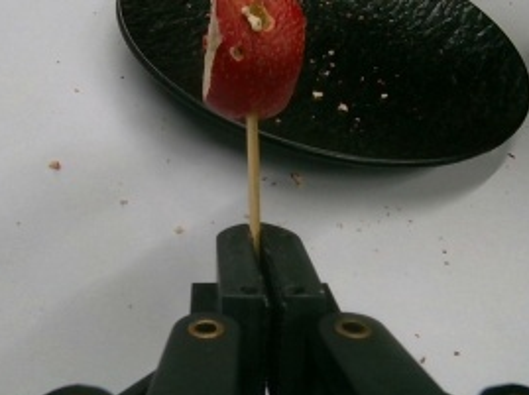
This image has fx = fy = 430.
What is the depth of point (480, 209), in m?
0.182
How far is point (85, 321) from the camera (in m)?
0.131
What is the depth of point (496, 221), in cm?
17.9
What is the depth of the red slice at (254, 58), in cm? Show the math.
True span ~ 1.9 cm
Endpoints: (205, 58), (301, 58)
Span in the image = 301 - 205 = 96 px
Depth = focal length * true span / span in the image = 430 * 1.9 / 96 = 8.5 cm
